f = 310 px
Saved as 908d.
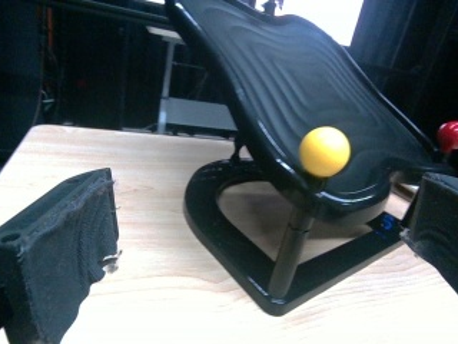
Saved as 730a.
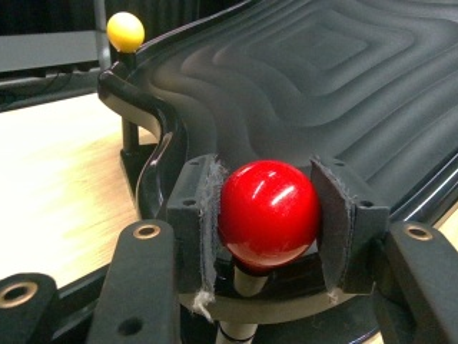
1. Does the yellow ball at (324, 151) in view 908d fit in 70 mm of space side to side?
Yes.
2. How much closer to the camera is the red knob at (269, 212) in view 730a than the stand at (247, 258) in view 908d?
201 mm.
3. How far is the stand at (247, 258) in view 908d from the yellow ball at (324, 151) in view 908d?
138 mm.
